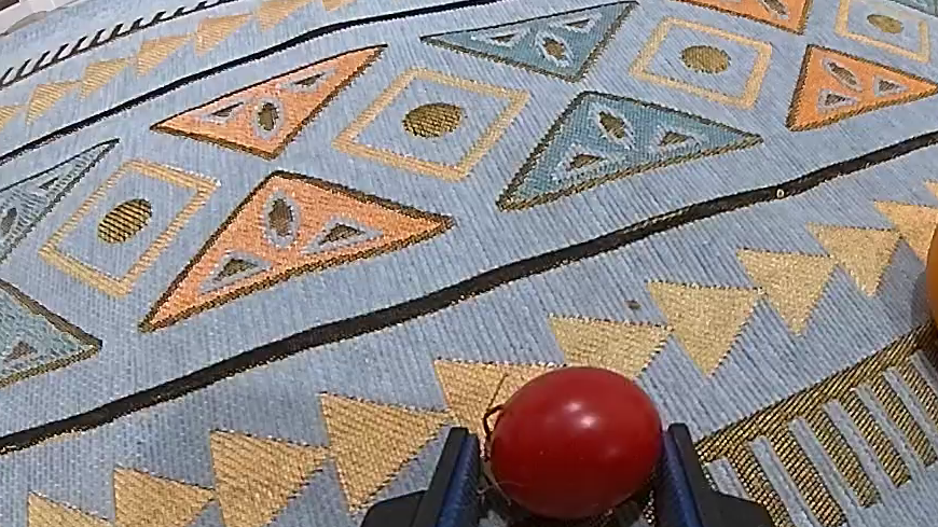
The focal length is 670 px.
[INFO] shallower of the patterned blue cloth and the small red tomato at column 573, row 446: The small red tomato.
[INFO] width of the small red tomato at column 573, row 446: 3 cm.
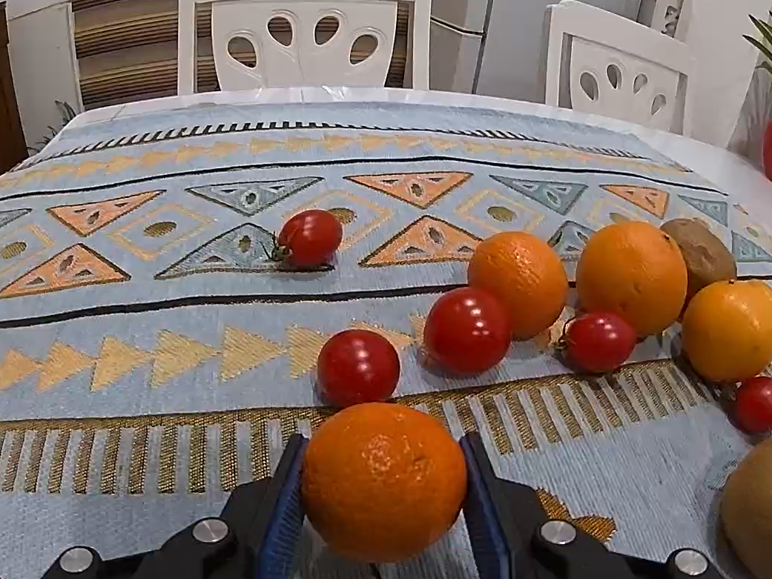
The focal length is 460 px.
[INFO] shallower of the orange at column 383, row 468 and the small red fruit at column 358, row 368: The orange.
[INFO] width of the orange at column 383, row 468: 4 cm.
